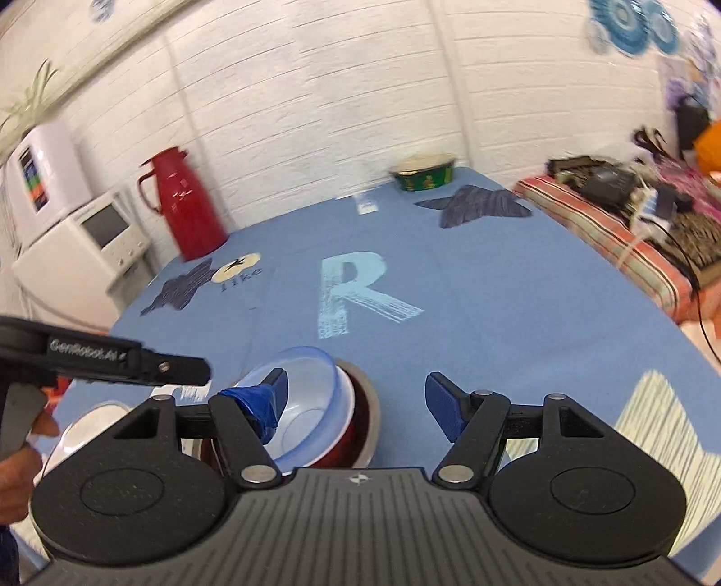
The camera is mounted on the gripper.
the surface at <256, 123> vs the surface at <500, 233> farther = surface at <256, 123>
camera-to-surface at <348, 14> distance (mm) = 611
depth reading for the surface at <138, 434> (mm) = 67
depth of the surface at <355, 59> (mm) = 677
